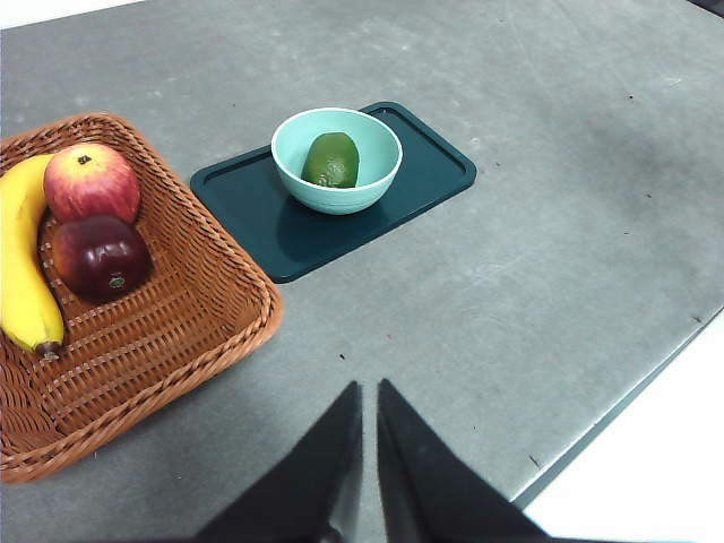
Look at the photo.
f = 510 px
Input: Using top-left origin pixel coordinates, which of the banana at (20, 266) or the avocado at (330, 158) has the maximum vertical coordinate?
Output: the banana
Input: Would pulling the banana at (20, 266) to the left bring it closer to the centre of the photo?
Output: no
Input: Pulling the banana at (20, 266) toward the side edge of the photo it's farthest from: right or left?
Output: right
